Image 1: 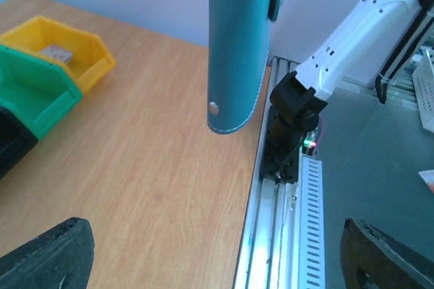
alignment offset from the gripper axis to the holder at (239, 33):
Right: 9 mm; up: 50 mm.
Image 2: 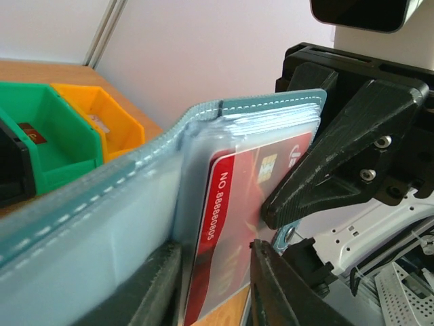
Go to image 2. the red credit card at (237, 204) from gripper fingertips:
21 mm.
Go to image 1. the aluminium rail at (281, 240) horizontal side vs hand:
Right.
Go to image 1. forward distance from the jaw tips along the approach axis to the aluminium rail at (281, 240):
287 mm.
